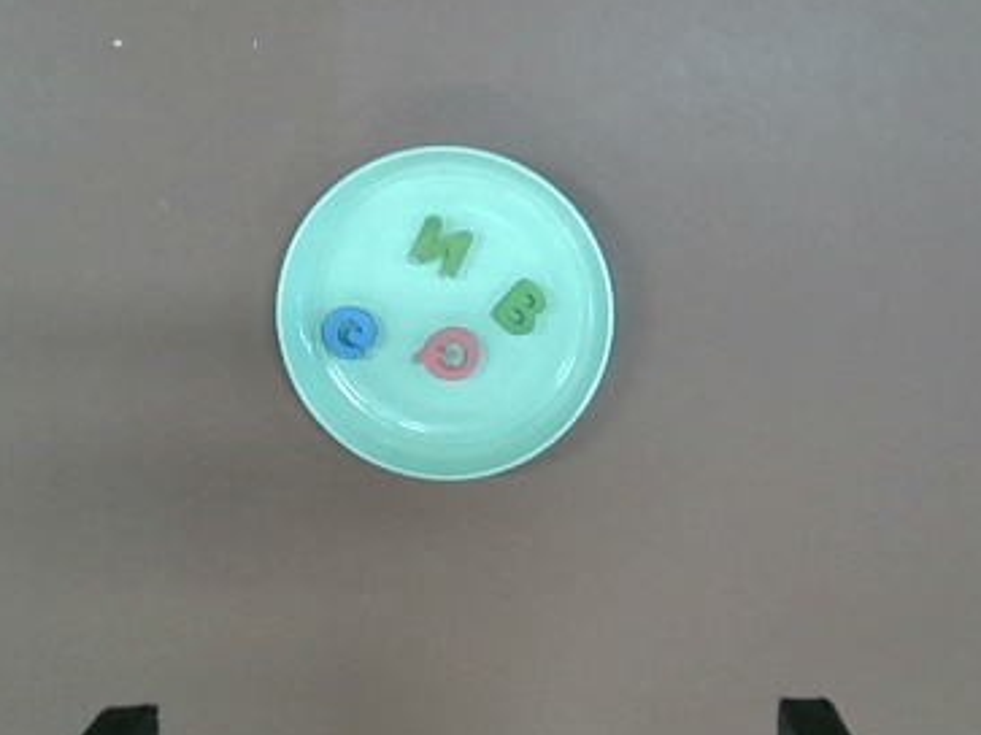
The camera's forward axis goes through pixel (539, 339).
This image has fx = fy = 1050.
Operator: Taking the camera as the origin, where is the small green letter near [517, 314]? Express it as x, y, z in centimeters along x right, y up, z backward.
Robot: (-1.3, 1.5, -63.7)
